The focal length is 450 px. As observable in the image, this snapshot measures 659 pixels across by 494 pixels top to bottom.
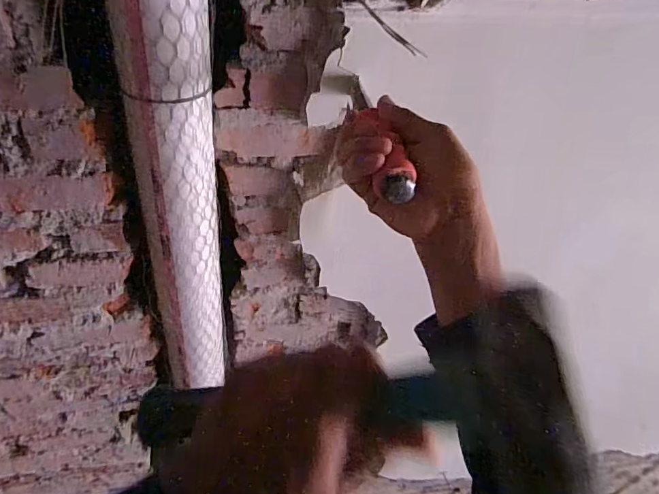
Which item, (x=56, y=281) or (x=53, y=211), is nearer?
(x=53, y=211)

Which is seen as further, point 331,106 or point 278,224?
point 278,224

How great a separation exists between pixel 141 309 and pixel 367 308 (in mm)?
342

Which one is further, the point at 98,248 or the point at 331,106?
the point at 98,248

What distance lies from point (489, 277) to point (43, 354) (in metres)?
0.619

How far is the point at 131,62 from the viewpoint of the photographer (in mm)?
394

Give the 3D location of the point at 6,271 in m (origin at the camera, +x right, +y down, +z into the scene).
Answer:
(-0.404, 0.030, 0.530)

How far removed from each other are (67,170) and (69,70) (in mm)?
106

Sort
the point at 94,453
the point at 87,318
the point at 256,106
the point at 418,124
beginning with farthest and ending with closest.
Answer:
the point at 94,453 → the point at 87,318 → the point at 256,106 → the point at 418,124

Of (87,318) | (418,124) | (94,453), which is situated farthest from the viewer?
(94,453)

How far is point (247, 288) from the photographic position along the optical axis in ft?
2.154

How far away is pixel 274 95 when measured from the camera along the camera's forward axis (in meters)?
0.469

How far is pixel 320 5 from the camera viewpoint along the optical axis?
1.359 ft

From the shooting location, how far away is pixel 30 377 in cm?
66.1

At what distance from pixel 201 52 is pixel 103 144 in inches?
5.87

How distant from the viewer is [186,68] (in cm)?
39.9

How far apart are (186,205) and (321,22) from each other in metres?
0.237

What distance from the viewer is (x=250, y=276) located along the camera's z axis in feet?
2.106

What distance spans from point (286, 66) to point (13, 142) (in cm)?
28.7

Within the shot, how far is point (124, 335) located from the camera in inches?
25.01

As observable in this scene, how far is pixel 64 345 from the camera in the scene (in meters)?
0.623

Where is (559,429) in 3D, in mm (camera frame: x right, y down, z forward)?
(1058, 848, 2194)

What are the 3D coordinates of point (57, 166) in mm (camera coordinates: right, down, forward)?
(-288, -85, 452)
